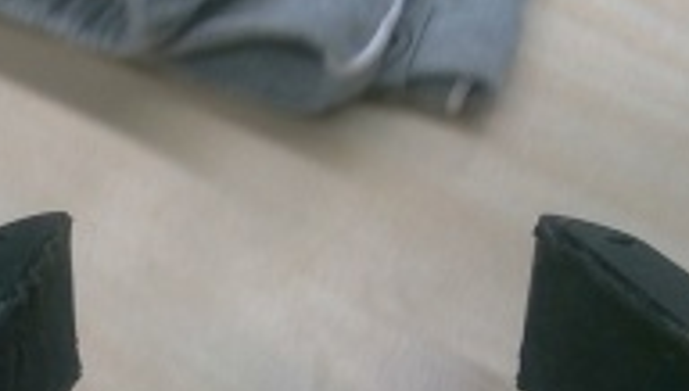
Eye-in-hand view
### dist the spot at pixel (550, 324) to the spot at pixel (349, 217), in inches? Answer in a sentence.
Measured point to point, the spot at pixel (550, 324) and the spot at pixel (349, 217) are 2.2 inches apart.

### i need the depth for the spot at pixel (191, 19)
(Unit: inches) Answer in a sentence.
From the viewpoint of this photo, the spot at pixel (191, 19) is 6.1 inches away.

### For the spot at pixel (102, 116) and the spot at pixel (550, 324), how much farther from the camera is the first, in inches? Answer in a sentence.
Measured from the camera, the spot at pixel (102, 116) sits behind the spot at pixel (550, 324) by 2.4 inches.

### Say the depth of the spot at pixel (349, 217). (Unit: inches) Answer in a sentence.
The range from the camera to the spot at pixel (349, 217) is 5.8 inches.

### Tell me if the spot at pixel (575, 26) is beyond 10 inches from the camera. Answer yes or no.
no

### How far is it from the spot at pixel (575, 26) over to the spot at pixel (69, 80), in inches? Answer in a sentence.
Between the spot at pixel (575, 26) and the spot at pixel (69, 80), the distance is 4.2 inches.

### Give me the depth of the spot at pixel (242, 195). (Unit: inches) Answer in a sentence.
The camera is separated from the spot at pixel (242, 195) by 5.8 inches.

